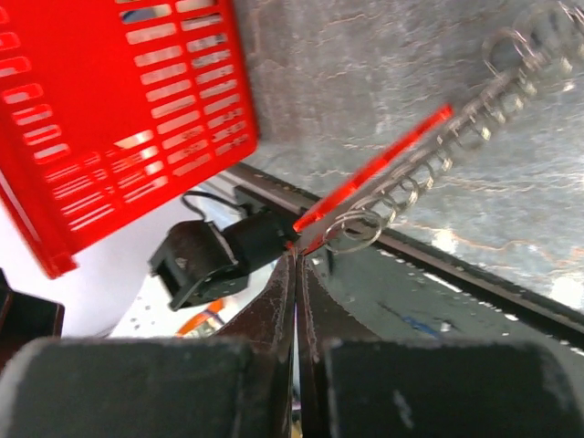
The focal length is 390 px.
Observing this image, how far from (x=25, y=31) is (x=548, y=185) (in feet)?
1.14

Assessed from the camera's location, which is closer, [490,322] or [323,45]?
[490,322]

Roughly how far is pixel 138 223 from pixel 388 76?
1.870ft

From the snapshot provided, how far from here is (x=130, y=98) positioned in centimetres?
33.2

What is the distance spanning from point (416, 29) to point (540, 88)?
80 mm

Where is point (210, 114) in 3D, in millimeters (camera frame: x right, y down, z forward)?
(-79, -102, 386)

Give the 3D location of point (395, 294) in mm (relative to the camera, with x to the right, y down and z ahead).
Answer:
(94, 68, 353)

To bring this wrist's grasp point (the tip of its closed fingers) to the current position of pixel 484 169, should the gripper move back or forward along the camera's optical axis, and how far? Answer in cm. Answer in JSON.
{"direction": "forward", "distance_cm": 8.3}

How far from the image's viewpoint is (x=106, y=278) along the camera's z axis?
704 millimetres

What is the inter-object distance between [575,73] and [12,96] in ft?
1.12

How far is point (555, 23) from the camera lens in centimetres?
17.2

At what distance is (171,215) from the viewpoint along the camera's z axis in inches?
29.18

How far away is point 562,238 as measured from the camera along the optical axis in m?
0.21

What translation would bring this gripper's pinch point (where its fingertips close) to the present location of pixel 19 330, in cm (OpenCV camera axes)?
(-12.8, 3.4, 3.5)

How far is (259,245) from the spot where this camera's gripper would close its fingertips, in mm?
299

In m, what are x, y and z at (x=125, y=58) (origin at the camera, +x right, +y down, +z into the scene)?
(-0.135, -0.130, 0.321)

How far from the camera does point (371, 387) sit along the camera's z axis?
3.2cm

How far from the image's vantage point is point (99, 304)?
71.2cm

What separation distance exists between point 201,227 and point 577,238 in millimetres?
335

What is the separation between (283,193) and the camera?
0.47 meters

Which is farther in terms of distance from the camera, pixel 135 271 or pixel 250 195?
pixel 135 271

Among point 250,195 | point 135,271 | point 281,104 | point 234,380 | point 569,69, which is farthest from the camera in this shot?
point 135,271

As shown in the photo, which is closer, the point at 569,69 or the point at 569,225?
the point at 569,69

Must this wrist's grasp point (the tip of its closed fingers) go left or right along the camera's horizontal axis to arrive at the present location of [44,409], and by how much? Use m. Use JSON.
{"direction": "left", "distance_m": 0.021}

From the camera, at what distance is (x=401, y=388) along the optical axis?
3.2cm

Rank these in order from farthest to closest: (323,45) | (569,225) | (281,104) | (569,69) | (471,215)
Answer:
(281,104)
(323,45)
(471,215)
(569,225)
(569,69)

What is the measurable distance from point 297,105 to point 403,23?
0.462 feet
